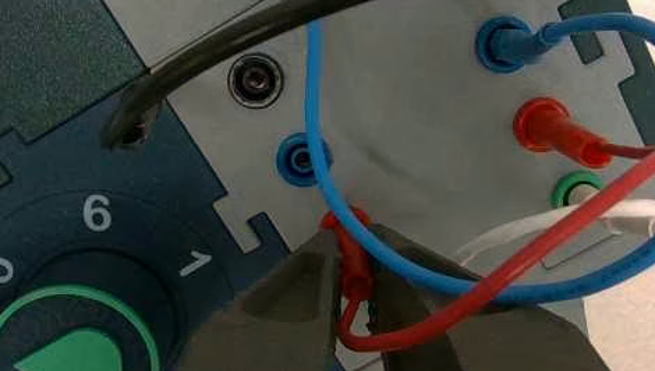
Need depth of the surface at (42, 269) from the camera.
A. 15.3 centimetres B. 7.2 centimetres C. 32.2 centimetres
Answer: A
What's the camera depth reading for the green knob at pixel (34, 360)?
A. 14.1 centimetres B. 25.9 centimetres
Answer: A
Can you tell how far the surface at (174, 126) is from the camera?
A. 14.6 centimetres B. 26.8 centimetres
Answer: A
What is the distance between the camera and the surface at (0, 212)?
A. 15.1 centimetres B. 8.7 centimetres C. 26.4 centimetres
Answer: A
